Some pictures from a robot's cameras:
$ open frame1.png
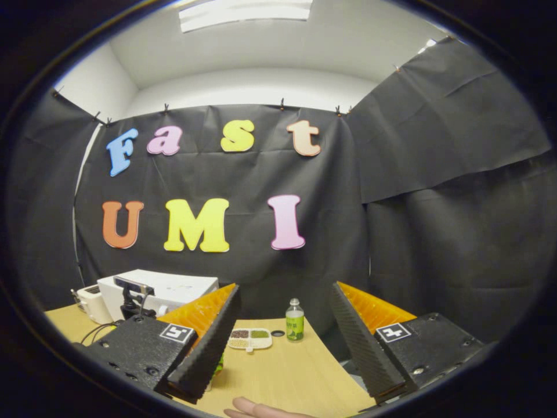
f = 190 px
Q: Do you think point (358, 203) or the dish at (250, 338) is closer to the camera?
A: The dish at (250, 338)
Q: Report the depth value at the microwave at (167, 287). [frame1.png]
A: 508mm
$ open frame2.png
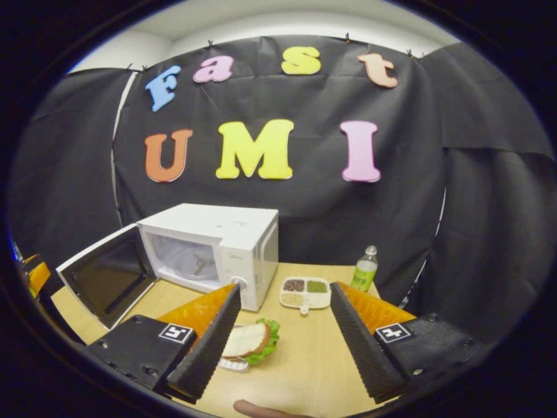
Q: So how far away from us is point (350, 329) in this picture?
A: 87mm
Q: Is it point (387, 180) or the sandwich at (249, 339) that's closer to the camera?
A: The sandwich at (249, 339)
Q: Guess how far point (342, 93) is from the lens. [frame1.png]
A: 1378mm
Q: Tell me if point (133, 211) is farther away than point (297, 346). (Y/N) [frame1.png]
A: Y
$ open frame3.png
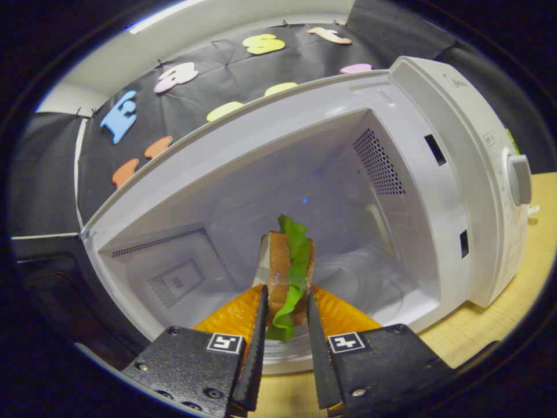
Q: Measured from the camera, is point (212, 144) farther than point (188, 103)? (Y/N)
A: N
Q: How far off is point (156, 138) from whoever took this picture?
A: 537mm
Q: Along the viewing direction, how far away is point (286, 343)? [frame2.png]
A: 348mm
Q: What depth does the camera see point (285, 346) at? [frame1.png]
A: 486mm
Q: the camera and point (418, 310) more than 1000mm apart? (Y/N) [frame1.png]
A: N
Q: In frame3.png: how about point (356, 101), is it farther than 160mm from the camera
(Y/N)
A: N
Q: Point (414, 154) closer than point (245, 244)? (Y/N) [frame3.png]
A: Y
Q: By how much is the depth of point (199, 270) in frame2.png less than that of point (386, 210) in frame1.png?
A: 207mm
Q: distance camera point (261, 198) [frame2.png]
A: 825mm
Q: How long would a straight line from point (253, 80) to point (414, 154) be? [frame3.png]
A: 702mm
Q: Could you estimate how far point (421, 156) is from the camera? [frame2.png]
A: 641mm
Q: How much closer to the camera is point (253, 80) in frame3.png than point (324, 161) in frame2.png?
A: 206mm
